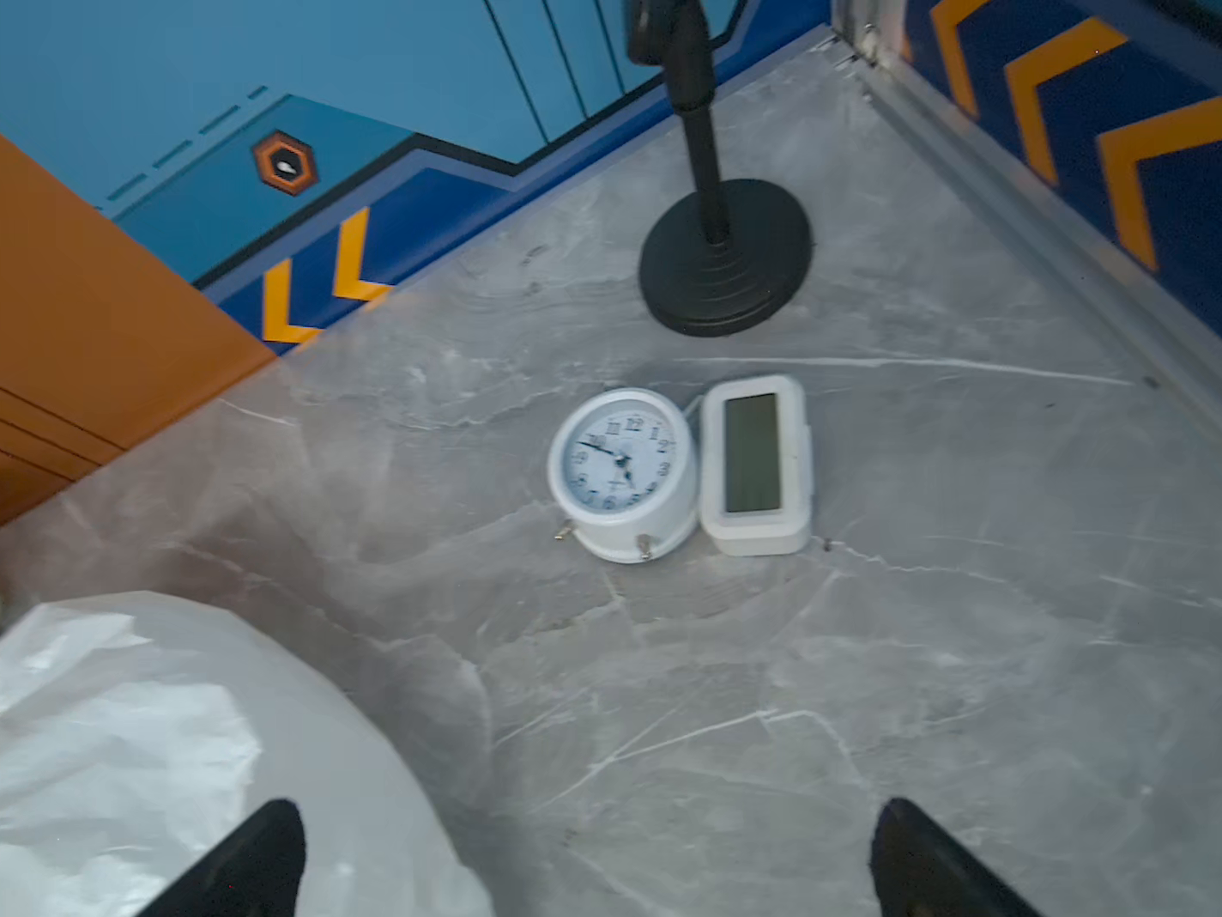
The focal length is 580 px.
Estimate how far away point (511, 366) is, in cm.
43.2
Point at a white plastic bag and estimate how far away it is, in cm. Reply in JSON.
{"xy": [116, 731], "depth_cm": 24.8}
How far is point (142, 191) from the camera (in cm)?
43.4
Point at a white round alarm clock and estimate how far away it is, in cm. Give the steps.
Pixel: (625, 448)
Edges: (590, 399), (667, 552)
Size in the image = sqrt((667 - 590)^2 + (552 - 399)^2) = 171 px
Actual size: about 9.2 cm
Distance from the camera = focal length * actual size / size in the image = 580 * 9.2 / 171 = 31.2 cm
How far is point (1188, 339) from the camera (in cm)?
31.3
